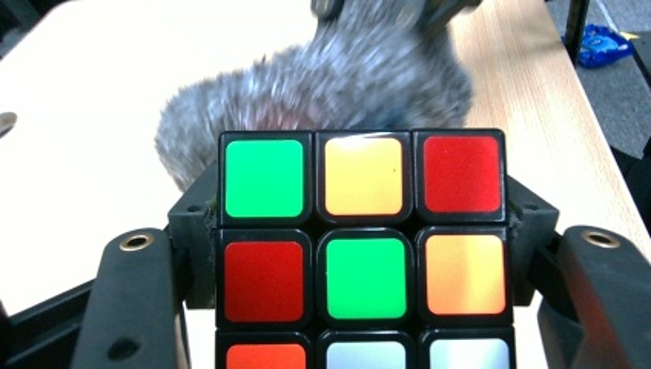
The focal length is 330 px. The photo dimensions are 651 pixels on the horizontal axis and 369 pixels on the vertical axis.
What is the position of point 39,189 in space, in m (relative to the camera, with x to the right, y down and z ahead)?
(-0.230, 0.004, 0.265)

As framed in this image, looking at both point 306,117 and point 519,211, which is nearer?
point 519,211

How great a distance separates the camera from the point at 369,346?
7.0 centimetres

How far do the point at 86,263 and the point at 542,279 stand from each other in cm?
25.4

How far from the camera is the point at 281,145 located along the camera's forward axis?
0.073 meters

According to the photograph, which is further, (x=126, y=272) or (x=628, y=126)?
(x=628, y=126)

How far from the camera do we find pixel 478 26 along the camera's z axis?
292 mm

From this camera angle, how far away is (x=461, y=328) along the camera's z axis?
2.73 inches

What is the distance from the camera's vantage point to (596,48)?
45.42 inches

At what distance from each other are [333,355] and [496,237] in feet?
0.140

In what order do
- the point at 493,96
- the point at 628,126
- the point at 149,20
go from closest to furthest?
the point at 493,96, the point at 149,20, the point at 628,126

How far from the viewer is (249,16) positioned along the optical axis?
366mm

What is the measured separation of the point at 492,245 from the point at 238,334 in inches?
2.26

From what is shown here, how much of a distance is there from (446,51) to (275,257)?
0.340ft

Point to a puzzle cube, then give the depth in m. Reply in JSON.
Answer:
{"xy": [366, 254], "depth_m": 0.072}

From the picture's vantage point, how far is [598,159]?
20.1 cm

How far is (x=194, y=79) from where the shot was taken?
1.038 ft

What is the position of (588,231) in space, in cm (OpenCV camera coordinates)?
(5.7, 1.0, 7.1)
